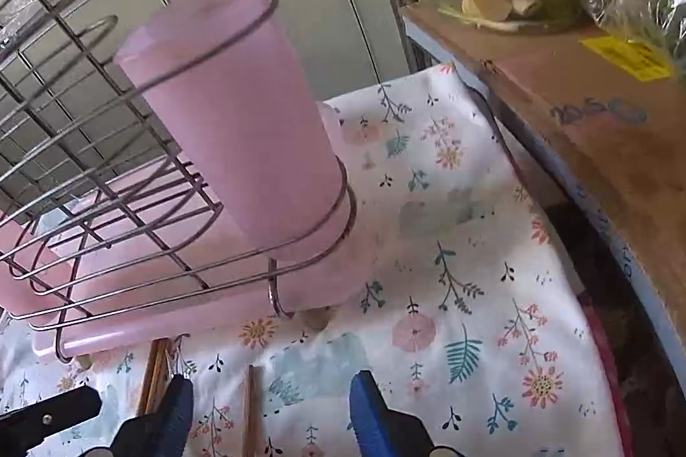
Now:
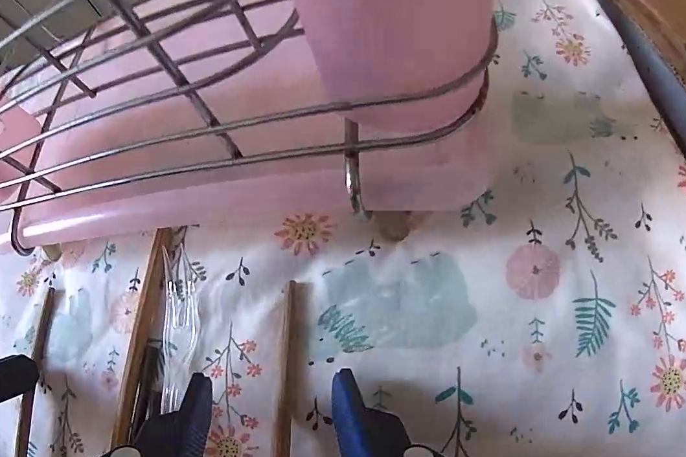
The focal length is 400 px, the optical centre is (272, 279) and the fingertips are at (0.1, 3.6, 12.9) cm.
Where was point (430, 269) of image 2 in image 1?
[341, 345]
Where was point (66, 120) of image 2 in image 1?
[93, 269]
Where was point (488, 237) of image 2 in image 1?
[380, 316]
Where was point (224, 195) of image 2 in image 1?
[201, 313]
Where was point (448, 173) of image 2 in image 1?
[334, 279]
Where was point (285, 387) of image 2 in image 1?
[248, 433]
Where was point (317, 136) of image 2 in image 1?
[253, 270]
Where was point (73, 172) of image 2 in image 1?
[100, 303]
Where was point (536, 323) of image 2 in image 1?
[415, 366]
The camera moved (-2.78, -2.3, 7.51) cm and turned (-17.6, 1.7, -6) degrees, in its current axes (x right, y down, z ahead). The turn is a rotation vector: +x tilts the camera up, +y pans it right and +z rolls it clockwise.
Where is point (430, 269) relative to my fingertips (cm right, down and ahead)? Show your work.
Same point in image 1: (341, 345)
Lens distortion: too large to triangulate
Estimated depth ≈ 13.7 cm
Right of the camera ≈ 5.7 cm
Down from the camera ≈ -0.4 cm
Offset = (right, down, depth) − fingertips = (5.7, -0.4, 13.7) − (0.1, 3.6, 12.9) = (5.6, -4.0, 0.8) cm
Between the fingers? no
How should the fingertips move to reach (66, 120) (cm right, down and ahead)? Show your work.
Same point in image 1: (93, 269)
Lens distortion: too large to triangulate
Estimated depth ≈ 18.8 cm
Right of the camera ≈ -11.5 cm
Down from the camera ≈ -8.9 cm
Offset = (right, down, depth) − fingertips = (-11.5, -8.9, 18.8) − (0.1, 3.6, 12.9) = (-11.6, -12.5, 5.9) cm
Between the fingers? no
